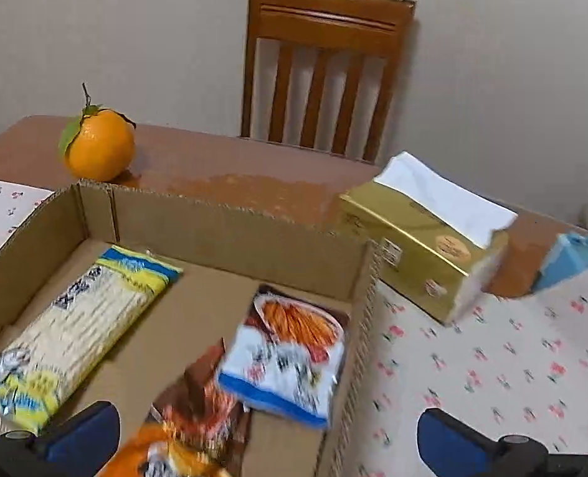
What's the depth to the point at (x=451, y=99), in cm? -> 109.5 cm, roughly.
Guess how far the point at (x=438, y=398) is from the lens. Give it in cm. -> Maybe 31.0 cm.
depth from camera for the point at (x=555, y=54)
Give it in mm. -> About 939 mm.
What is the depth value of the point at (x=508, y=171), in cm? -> Around 116.0 cm.
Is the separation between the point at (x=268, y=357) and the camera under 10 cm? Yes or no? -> no
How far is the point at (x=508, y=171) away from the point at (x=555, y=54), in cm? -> I get 35.5 cm.
